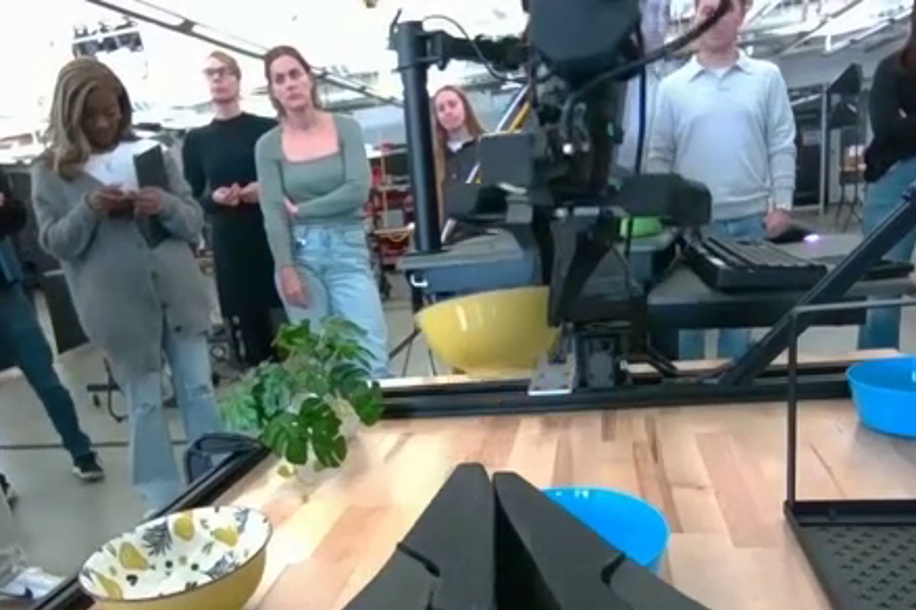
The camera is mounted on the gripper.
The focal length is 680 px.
(1) my fingertips and the patterned bowl seen at (150, 563): how far apart? Reply in plain English.
Solution: I estimate 42.3 cm.
(2) How much should the hand move in the plane normal to the approach direction to point right at the blue bowl seen at (623, 519)? Reply in plain English.
Solution: Roughly 10.9 cm right and 17.6 cm down.
(3) Could you estimate how far the blue bowl seen at (623, 519) is from the camera? Reply in plain English.
Solution: Maybe 43.4 cm.
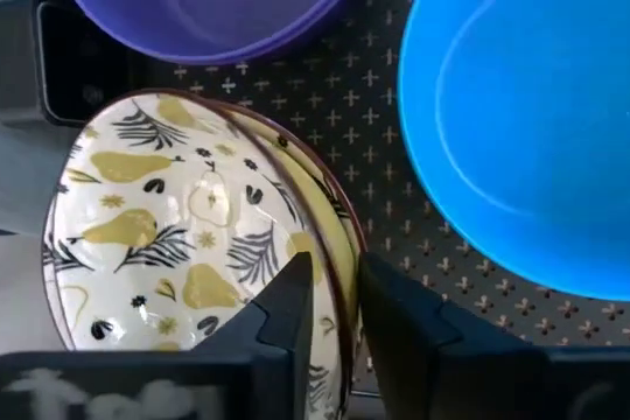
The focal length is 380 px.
(4) my fingertips and the cream patterned bowl seen at (181, 219): how far apart? Reply in plain English.
Solution: I estimate 6.2 cm.
(5) How much should the hand move in the plane normal to the approach direction to point right at the purple bowl seen at (198, 33)? Reply in plain English.
Solution: Roughly 5.6 cm left and 6.9 cm up.
(6) Could you estimate how far the bright blue round mini bowl seen at (540, 86) is from the camera? Reply in plain English.
Solution: Maybe 13.5 cm.
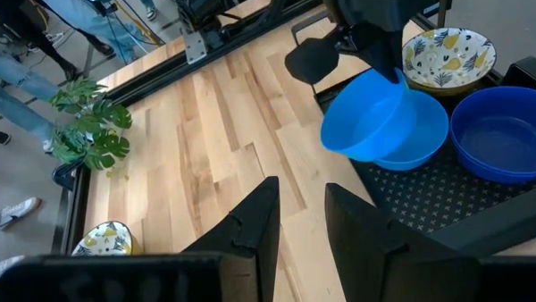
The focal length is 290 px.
(7) my fingertips and the patterned bowl seen at (448, 54): how far apart? Reply in plain English.
Solution: I estimate 44.5 cm.
(8) Could you estimate how far the blue mini bowl seen at (504, 131) is from the camera? Reply in plain English.
Solution: Maybe 36.6 cm.
